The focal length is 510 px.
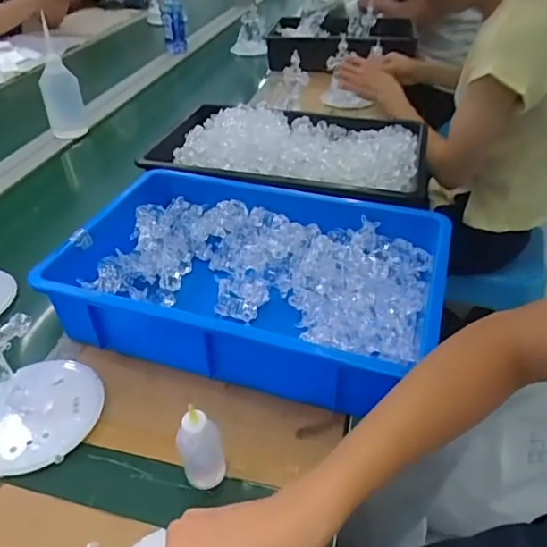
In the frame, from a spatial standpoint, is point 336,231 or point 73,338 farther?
point 336,231

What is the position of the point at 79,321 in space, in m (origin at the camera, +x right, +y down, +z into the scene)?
(-0.206, 0.051, 0.539)

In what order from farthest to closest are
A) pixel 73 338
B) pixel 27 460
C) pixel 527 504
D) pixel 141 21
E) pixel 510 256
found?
1. pixel 141 21
2. pixel 510 256
3. pixel 527 504
4. pixel 73 338
5. pixel 27 460

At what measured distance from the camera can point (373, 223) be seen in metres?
0.633

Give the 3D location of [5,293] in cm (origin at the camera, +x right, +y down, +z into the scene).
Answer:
(-34.7, 2.6, 65.8)

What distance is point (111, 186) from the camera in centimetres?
125.5

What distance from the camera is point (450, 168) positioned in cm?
94.3

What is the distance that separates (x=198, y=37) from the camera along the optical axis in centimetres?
169.3

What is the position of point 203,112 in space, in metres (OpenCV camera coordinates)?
(-0.129, -0.296, 0.932)

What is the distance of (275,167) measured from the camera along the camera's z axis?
0.722 metres

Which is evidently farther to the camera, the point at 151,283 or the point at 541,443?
the point at 541,443

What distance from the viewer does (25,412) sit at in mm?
484

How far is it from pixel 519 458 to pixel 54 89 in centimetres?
120.3

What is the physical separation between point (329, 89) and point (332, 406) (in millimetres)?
836

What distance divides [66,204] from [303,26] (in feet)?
2.699

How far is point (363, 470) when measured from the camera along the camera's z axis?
1.098ft

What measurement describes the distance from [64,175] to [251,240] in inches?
26.43

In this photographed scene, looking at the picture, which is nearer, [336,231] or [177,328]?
[177,328]

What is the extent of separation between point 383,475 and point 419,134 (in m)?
0.632

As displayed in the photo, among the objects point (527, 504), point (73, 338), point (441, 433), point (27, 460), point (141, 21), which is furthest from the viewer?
point (141, 21)

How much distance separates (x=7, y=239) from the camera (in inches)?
44.72

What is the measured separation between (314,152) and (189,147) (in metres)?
0.206

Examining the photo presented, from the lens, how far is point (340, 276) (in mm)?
588
